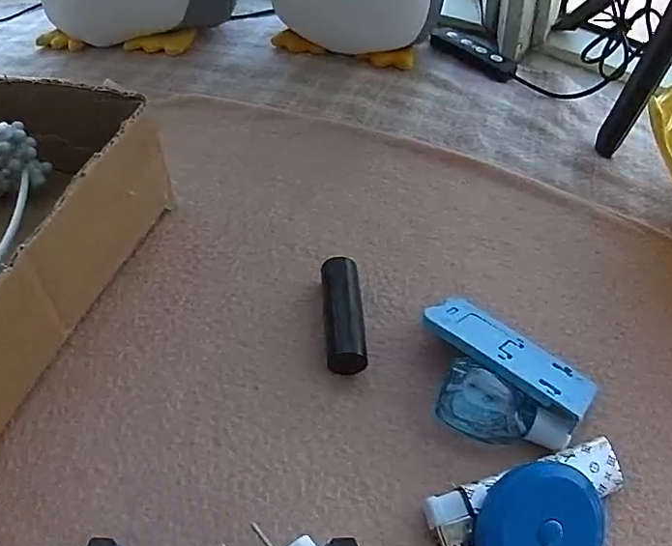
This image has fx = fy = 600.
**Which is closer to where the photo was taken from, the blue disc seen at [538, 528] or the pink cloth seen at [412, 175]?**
the blue disc

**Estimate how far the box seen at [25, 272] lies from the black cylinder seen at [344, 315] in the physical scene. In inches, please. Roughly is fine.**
approx. 5 in

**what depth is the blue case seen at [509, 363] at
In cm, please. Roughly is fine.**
approx. 23 cm

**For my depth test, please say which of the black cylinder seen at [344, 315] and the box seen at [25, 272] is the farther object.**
the black cylinder

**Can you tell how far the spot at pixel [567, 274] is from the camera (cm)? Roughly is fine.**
approx. 29 cm

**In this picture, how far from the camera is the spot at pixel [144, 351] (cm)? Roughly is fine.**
approx. 25 cm

